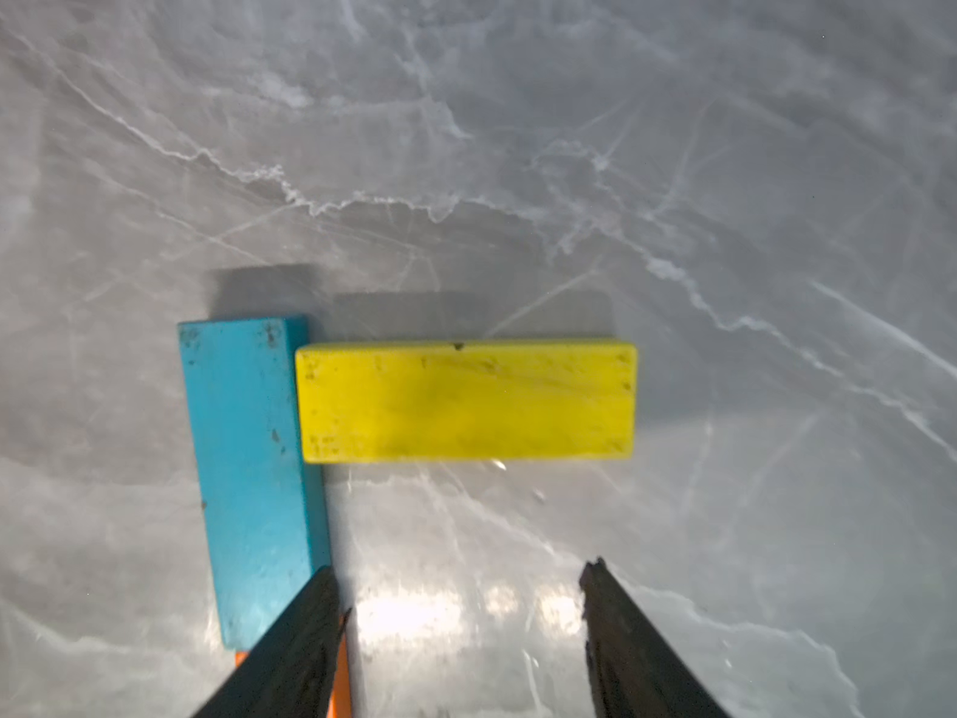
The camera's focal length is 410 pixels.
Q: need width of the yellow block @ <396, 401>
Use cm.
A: ~2.9 cm.
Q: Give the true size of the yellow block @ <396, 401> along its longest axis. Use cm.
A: ~8.9 cm.
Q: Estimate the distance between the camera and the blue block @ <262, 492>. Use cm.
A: ~11.3 cm.
